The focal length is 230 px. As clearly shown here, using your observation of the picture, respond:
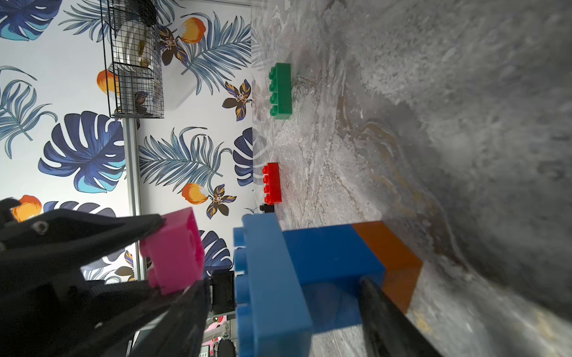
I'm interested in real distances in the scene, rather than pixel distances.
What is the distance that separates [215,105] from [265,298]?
30.05 inches

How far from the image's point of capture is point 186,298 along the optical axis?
8.3 cm

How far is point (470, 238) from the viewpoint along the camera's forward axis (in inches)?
3.24

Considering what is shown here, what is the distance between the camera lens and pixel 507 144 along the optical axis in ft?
0.226

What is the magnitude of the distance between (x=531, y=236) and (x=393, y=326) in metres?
0.046

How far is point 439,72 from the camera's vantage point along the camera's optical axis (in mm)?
89

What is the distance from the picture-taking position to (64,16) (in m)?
0.625

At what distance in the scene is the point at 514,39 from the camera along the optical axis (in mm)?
65

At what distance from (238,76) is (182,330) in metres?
0.785

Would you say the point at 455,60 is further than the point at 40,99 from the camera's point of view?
No

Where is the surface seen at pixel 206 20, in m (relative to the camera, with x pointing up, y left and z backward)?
(0.479, 0.260, -0.706)

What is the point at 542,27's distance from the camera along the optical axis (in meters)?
0.059

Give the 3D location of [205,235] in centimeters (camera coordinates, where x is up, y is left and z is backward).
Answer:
(-18.9, 29.3, -82.5)

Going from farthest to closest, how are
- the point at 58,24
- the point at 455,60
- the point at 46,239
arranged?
the point at 58,24, the point at 46,239, the point at 455,60

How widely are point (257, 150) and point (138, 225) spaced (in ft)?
1.777

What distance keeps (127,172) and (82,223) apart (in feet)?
2.277

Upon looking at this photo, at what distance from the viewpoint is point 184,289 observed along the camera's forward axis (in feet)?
0.436

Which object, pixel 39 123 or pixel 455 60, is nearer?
pixel 455 60

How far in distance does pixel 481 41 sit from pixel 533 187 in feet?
0.152

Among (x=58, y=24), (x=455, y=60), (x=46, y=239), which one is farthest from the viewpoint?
(x=58, y=24)

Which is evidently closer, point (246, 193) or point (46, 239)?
point (46, 239)

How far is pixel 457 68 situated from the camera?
0.270 ft

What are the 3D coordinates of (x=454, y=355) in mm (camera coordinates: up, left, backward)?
(-64, -65, -91)
